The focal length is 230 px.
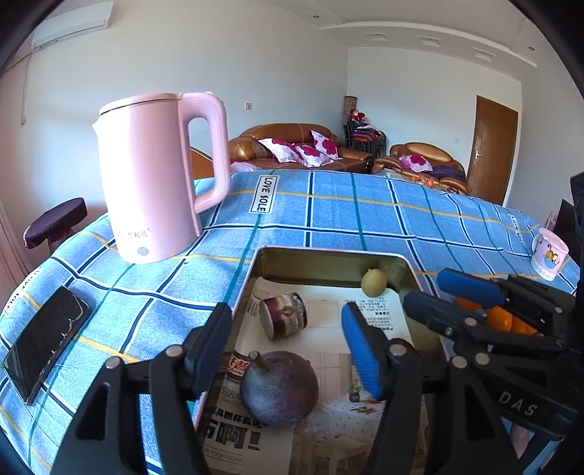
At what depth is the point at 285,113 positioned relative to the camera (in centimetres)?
273.6

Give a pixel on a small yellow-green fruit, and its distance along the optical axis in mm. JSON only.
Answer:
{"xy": [374, 282], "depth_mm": 208}

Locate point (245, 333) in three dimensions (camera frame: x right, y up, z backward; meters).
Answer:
(-0.033, -0.069, -0.174)

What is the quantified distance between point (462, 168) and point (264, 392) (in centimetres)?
405.8

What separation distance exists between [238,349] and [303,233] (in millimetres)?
196

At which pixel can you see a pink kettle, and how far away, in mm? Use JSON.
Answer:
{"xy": [153, 175], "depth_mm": 223}

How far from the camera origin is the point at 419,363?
2.56 inches

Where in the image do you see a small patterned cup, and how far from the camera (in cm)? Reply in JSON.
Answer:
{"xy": [283, 316], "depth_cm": 16.3}

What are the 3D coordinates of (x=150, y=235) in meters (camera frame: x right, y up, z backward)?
(-0.172, 0.018, -0.246)

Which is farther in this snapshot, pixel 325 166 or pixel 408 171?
pixel 408 171

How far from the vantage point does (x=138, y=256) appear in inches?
9.87

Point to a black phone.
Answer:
(44,347)

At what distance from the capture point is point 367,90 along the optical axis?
3311mm

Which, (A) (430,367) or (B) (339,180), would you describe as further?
(B) (339,180)

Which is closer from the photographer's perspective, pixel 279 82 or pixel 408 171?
pixel 279 82

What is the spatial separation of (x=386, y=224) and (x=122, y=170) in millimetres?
381

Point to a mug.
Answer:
[549,254]

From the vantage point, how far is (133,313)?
7.06 inches

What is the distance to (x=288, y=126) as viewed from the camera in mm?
2636

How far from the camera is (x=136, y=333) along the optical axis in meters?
0.16

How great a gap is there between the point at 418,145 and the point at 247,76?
2.87 meters

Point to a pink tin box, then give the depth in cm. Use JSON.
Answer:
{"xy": [330, 253], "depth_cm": 21.0}

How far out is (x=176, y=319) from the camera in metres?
0.18
